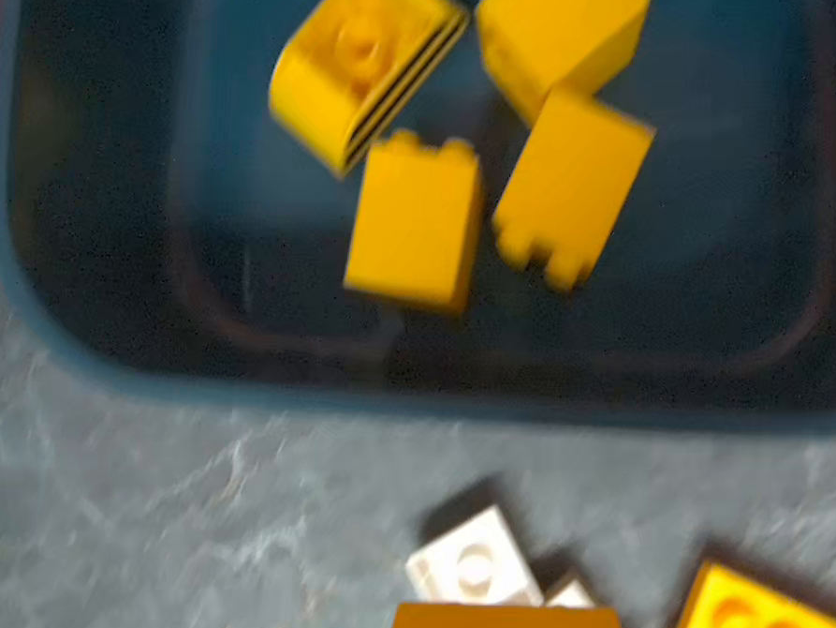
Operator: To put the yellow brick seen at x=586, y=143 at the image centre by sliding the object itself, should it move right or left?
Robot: Left
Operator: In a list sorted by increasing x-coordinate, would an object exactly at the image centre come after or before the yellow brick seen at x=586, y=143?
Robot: Before
